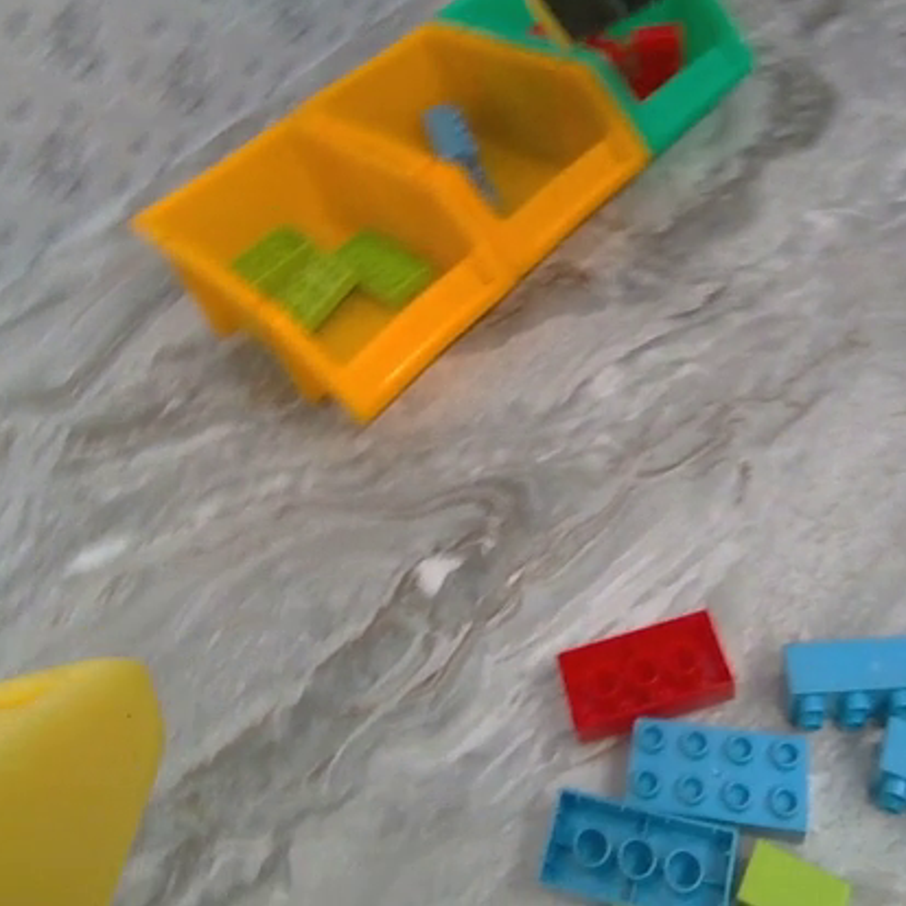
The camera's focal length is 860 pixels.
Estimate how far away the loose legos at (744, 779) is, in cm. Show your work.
Real span ≈ 6.4 cm
Edge pixels: (630, 765), (810, 788)
Apparent span = sqrt((810 - 630)^2 + (788 - 765)^2) = 181 px
Distance = focal length * real span / apparent span = 860 * 6.4 / 181 = 30.4 cm
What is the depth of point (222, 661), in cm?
38.3
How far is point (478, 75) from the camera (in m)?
0.565
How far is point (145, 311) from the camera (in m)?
0.546
